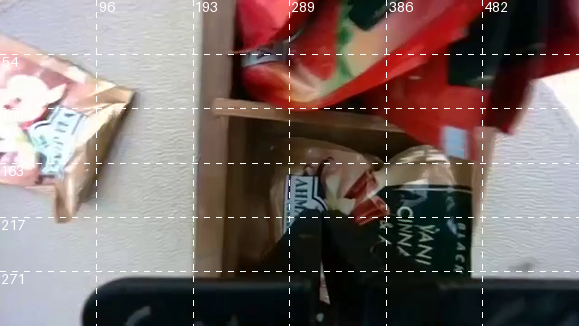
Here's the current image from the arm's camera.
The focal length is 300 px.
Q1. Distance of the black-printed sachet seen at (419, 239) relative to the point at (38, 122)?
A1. 15.9 cm

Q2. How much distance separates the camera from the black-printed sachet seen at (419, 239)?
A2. 11.0 cm

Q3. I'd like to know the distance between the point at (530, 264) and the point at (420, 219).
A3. 6.7 cm

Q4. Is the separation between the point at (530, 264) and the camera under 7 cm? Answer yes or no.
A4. No

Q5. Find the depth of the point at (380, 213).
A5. 11.2 cm

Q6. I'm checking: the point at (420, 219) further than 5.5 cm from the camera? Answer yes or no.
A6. Yes

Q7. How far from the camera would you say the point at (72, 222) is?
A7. 12.9 cm

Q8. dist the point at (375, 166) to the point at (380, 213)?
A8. 1.8 cm

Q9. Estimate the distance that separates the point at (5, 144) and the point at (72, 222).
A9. 4.1 cm

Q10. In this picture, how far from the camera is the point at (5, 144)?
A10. 12.3 cm

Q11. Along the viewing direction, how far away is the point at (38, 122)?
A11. 12.2 cm

